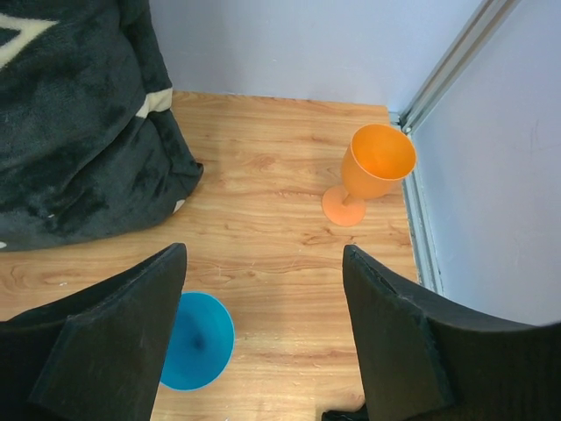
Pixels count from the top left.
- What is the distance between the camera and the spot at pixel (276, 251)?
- 52.1cm
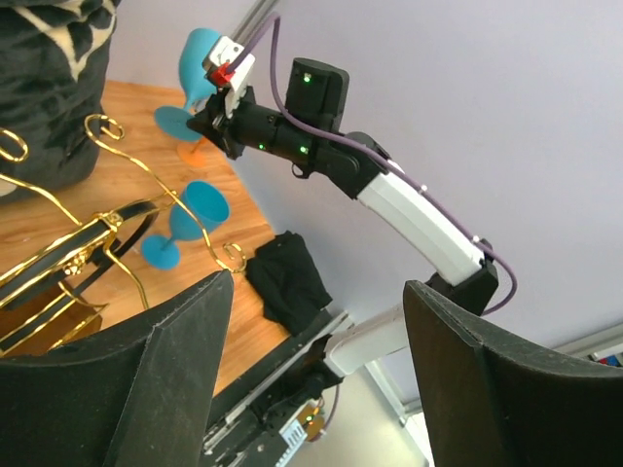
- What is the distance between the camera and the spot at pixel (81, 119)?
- 50.5cm
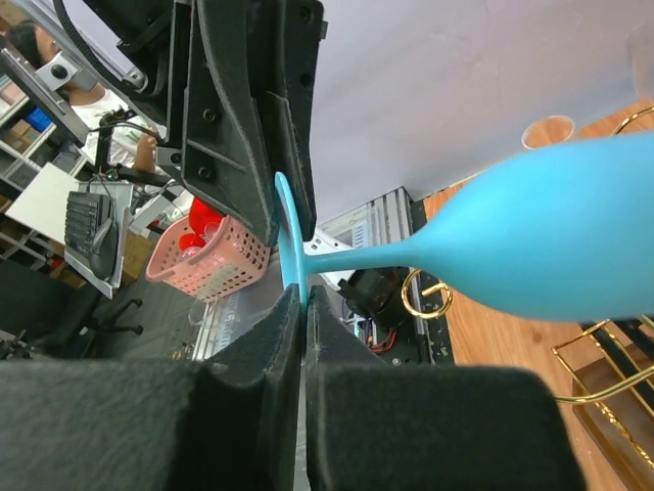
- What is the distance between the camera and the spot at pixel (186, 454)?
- 3.2cm
